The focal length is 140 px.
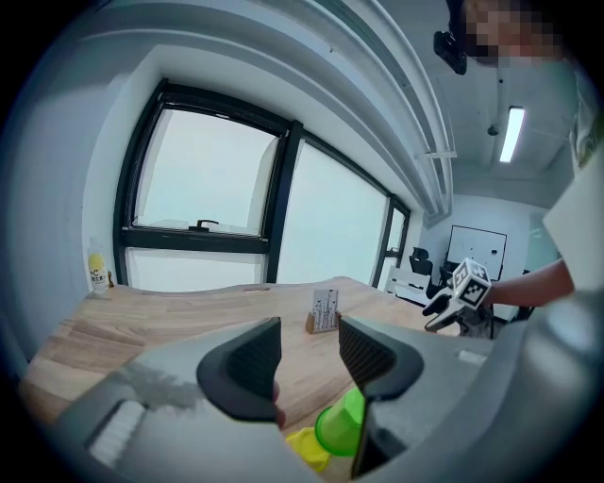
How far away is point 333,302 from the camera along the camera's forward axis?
1.391ft

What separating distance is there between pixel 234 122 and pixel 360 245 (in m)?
1.622

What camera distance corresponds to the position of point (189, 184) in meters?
0.636

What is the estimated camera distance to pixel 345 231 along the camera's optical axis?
140.8 cm

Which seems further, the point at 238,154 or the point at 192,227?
the point at 238,154

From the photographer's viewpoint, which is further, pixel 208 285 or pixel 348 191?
pixel 348 191

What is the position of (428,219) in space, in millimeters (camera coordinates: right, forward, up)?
(2719, 2530, 574)

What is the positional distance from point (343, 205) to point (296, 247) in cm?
63.1

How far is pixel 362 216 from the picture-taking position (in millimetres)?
1540

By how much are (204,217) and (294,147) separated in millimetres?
722

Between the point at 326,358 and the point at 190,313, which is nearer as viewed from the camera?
the point at 326,358

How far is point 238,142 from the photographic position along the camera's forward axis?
0.717 meters

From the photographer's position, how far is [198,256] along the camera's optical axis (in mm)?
707

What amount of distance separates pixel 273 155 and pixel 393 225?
6.779 ft

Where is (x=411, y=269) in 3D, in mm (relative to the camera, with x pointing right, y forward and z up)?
(1831, 2098, -412)

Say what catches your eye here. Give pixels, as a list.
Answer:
- green cup (342, 423)

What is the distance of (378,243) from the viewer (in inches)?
73.84

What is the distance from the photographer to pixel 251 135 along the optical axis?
2.426 ft
